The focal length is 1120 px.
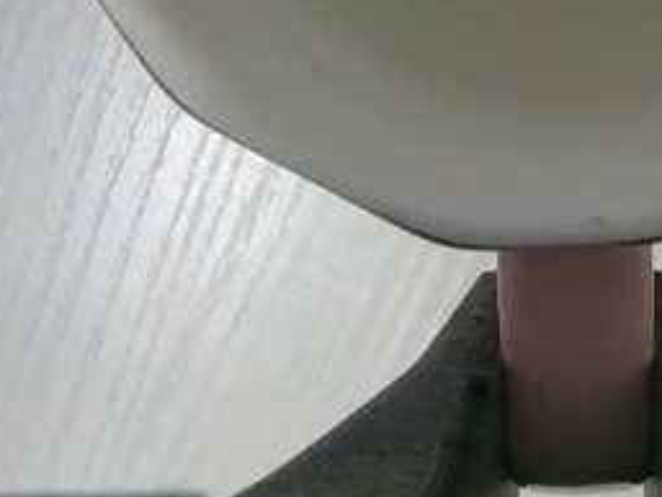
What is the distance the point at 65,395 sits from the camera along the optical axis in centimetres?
23.7

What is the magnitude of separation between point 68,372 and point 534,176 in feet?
0.495

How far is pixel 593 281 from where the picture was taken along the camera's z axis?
110 mm

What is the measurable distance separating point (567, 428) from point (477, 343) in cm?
1.4

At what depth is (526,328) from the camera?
0.374 feet

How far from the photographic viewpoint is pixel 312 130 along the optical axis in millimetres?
100

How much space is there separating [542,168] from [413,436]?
0.028 meters

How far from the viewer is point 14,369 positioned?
23.6 cm

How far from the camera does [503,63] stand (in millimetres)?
113

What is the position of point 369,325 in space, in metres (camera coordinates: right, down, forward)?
(0.009, 0.015, 0.224)

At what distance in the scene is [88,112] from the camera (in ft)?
0.706

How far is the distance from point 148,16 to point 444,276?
12.8 cm

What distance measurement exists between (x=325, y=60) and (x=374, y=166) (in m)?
0.012

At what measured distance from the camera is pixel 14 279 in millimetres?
229

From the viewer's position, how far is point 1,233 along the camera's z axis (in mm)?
226

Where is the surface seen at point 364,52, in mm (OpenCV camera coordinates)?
(3, -19, 108)

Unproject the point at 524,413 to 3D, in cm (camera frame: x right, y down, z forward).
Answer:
(2.0, 1.7, 11.7)

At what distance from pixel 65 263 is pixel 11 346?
0.021 metres
